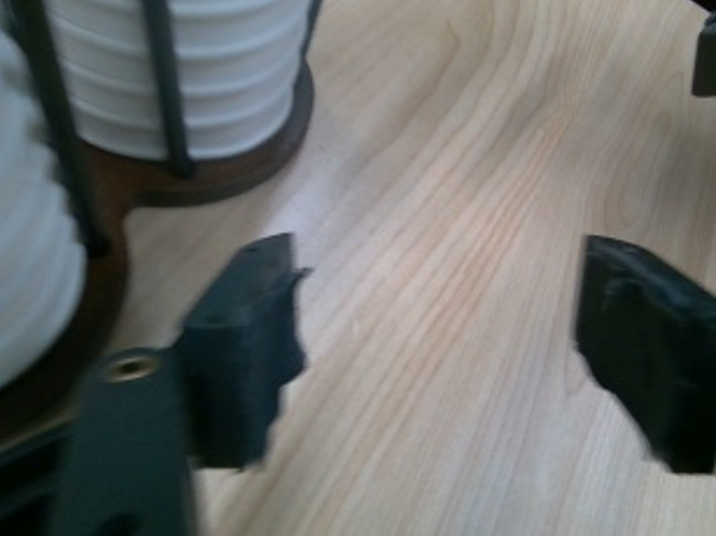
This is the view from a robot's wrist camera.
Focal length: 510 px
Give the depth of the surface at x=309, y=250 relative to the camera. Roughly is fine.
It's roughly 18 cm from the lens.
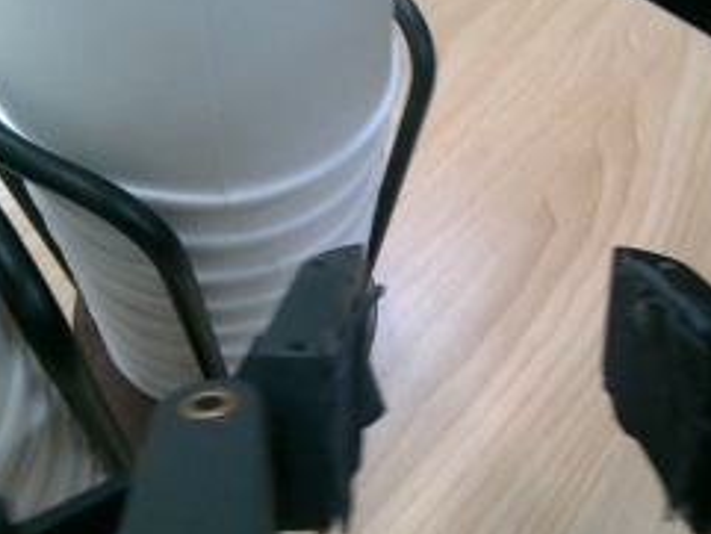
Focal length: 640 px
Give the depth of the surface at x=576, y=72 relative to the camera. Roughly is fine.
It's roughly 35 cm from the lens.
